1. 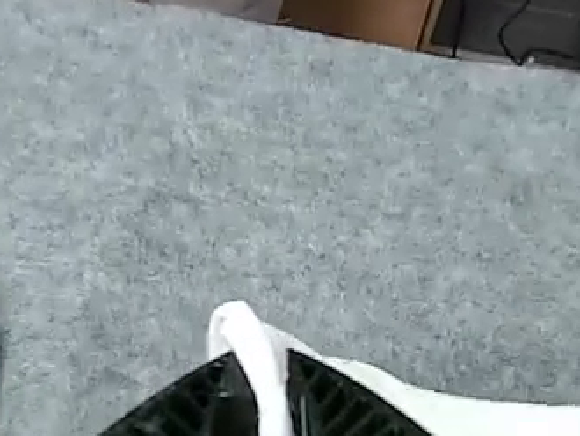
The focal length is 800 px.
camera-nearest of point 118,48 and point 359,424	Point 359,424.
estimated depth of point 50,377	28.1 centimeters.
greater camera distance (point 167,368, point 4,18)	Point 4,18.
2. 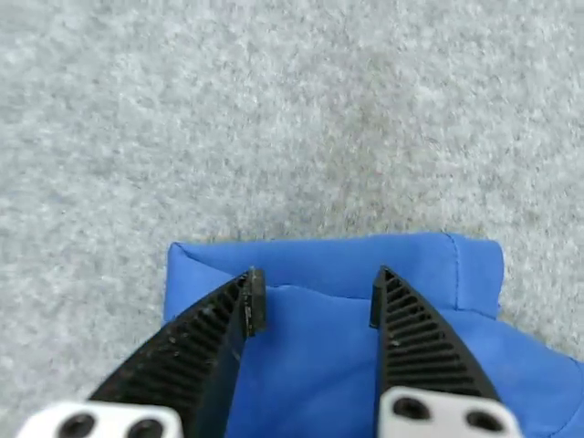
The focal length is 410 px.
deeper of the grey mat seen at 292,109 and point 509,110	Point 509,110.
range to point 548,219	21.7 centimeters.
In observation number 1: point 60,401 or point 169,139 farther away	Point 169,139.
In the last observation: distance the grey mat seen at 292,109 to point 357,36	5.0 centimeters.
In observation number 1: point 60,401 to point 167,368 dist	3.8 centimeters.
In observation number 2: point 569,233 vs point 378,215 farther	Point 569,233.
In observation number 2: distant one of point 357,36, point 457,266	Point 357,36.
